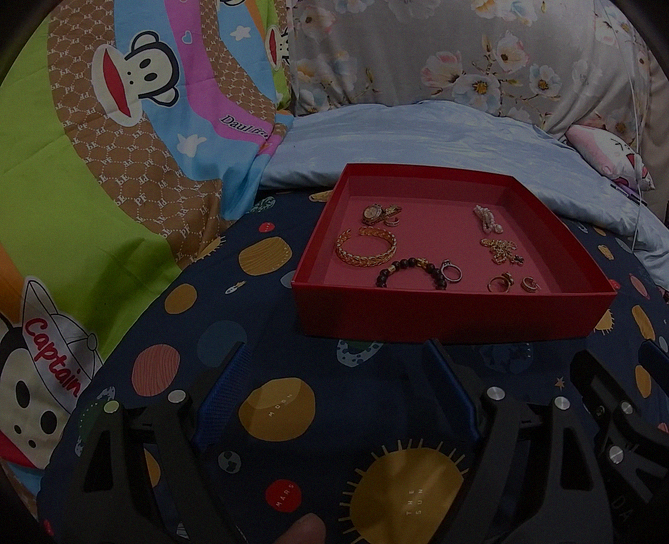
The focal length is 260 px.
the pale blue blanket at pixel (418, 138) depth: 49.7 centimetres
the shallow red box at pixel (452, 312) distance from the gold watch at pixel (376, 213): 16.7 centimetres
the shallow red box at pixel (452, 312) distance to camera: 13.6 centimetres
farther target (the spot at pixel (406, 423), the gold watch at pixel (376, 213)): the gold watch at pixel (376, 213)
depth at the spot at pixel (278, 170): 36.8 centimetres
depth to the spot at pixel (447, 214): 29.5 centimetres
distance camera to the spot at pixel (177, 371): 15.3 centimetres
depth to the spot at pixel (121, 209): 20.9 centimetres
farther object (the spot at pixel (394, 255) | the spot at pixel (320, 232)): the spot at pixel (394, 255)
